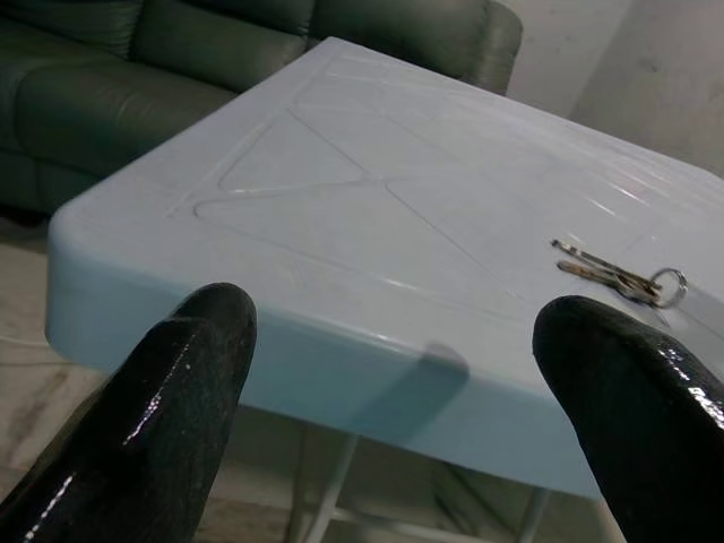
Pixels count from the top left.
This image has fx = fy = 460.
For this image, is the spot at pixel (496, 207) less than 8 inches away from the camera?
No
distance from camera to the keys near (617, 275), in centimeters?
Approx. 25.6 centimeters
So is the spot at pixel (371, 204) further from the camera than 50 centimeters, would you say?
No
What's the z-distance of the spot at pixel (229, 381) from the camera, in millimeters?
Approx. 85 millimeters
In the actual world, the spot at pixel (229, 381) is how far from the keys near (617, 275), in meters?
Approx. 0.239 meters
